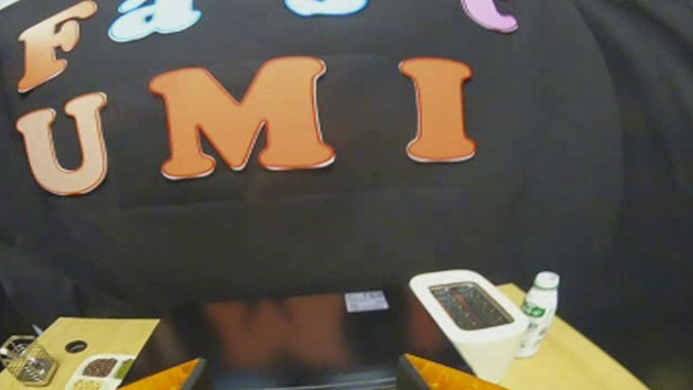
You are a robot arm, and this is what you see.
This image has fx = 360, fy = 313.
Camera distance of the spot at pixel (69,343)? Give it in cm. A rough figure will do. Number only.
63

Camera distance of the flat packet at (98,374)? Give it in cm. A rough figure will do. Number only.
51

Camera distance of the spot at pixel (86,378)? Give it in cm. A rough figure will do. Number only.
49

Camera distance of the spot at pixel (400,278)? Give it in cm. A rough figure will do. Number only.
86

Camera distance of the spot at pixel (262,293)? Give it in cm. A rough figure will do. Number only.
84

